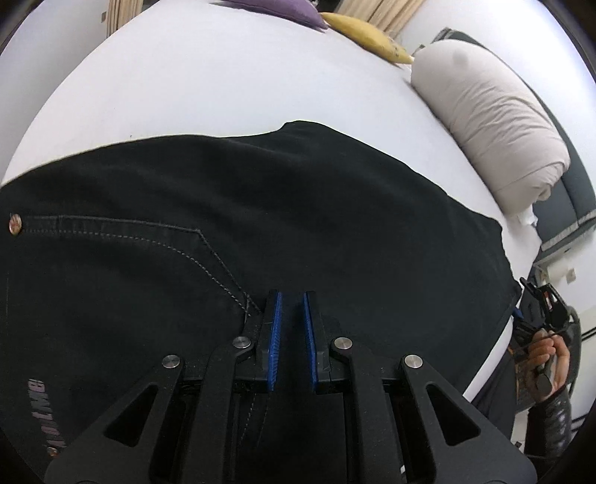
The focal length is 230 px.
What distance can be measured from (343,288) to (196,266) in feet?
0.284

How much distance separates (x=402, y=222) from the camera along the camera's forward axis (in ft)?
0.577

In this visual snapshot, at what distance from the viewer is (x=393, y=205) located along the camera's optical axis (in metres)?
0.178

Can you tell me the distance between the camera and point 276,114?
0.234m

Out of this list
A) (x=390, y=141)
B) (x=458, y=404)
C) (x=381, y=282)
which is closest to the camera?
(x=458, y=404)

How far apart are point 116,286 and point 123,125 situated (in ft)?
0.515

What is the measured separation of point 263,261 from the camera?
13.0 cm

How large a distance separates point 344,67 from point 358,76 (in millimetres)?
44

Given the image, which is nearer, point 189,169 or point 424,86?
point 189,169

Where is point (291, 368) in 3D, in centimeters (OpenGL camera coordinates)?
(-0.2, -6.3, -10.4)

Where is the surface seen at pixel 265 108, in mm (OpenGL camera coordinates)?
(-33, 154, -232)

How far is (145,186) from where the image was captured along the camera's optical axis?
0.123m

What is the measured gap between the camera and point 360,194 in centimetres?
16.8

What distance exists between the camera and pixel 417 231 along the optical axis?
0.178 m

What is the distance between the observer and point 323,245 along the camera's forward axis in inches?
5.74

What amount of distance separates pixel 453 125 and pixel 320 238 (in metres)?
0.671
